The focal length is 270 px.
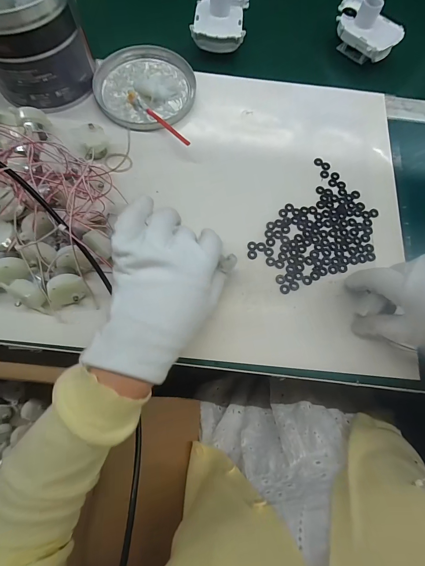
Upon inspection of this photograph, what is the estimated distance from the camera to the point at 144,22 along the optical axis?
43.2 cm

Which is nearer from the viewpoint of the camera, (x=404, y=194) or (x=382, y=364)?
(x=382, y=364)

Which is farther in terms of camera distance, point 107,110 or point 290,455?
point 107,110

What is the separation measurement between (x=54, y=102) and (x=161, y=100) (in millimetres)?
130

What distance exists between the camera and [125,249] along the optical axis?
0.668 feet

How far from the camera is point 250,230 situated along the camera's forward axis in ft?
1.02

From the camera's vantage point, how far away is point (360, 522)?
190 millimetres

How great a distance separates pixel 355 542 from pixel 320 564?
0.03 metres

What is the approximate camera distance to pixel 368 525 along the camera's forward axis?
0.19 meters

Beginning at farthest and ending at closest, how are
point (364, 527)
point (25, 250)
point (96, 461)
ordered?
point (25, 250) > point (96, 461) > point (364, 527)

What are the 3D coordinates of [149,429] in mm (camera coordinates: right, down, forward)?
(-94, 219, 408)

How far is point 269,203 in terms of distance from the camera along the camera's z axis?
321 millimetres

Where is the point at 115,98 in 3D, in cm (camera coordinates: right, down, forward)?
(-12.7, -24.0, 35.4)

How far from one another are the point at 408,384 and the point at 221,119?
37.4cm

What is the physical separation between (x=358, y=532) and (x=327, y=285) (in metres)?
0.20

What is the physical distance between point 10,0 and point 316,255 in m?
0.47

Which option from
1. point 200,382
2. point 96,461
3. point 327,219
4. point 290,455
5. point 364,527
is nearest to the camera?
point 364,527

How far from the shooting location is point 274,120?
0.36 m

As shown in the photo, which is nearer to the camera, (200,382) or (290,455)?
(290,455)

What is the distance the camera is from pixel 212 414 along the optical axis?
0.39 metres

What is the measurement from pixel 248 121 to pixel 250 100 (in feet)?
0.11

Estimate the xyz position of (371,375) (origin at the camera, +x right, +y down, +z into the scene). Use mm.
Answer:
(159, 93, 272)

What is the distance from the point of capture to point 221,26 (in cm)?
37.2
